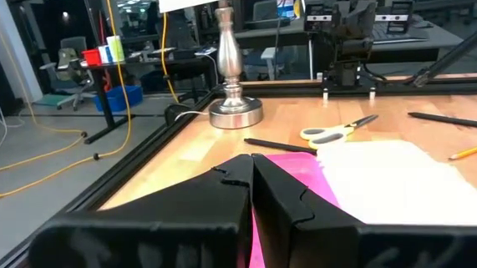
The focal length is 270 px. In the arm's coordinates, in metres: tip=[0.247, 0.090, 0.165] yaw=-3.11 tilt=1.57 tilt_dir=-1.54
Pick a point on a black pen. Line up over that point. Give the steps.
Black pen: at (256, 142)
Going straight down, the gripper lands: below the image
Error right in the image: about 0.042 m
Error up in the image: about 0.377 m
Image right, in the arm's axes = (cos(yaw), sin(yaw)) = (cos(-3.11), sin(-3.11)) = (-1.000, -0.032)
Image up, in the arm's axes = (-sin(yaw), cos(yaw)) = (0.032, -1.000)
Move = error right * image right + error up * image up = 0.042 * (-1.000, -0.032) + 0.377 * (0.032, -1.000) = (-0.030, -0.378) m
Goal = tip + move = (0.247, 0.090) + (-0.030, -0.378) = (0.217, -0.288) m
Length of the move = sqrt((-0.030)^2 + (-0.378)^2) = 0.379 m
Already lined up (within 0.02 m)? 0.379 >= 0.02, so no
